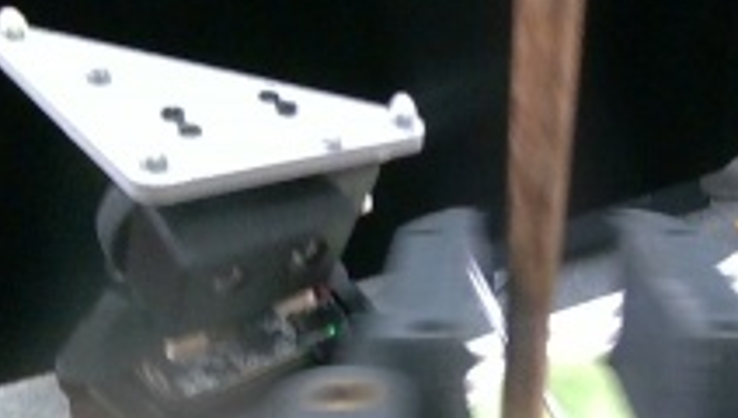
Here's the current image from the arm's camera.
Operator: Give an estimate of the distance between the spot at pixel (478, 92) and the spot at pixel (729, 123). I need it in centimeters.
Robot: 65.0 centimeters
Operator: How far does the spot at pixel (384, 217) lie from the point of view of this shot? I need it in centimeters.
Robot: It's roughly 142.7 centimeters from the lens.
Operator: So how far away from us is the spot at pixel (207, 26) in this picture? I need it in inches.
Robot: Approximately 46.3 inches.
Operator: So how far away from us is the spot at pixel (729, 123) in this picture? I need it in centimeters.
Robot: The camera is 160.4 centimeters from the spot at pixel (729, 123).
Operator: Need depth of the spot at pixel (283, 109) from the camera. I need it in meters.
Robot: 0.163 meters or so.
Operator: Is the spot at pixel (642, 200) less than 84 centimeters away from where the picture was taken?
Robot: nope
